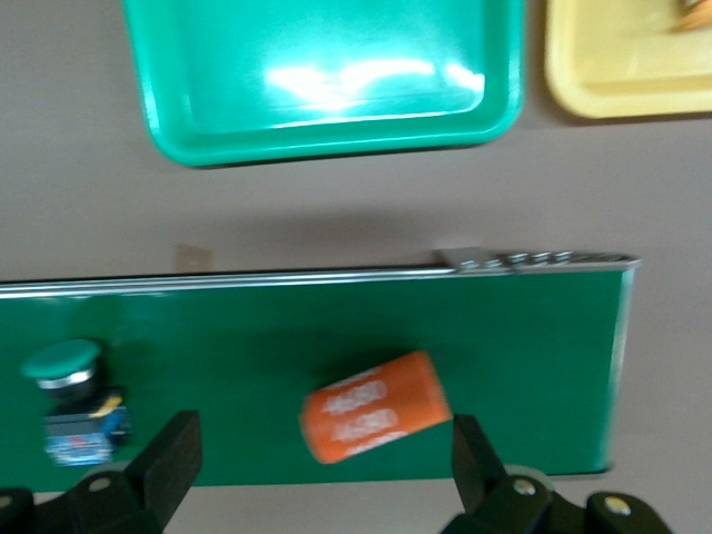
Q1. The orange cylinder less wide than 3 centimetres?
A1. no

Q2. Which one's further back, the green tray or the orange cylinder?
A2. The green tray, it's more distant.

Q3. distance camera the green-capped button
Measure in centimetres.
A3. Its depth is about 25.8 centimetres.

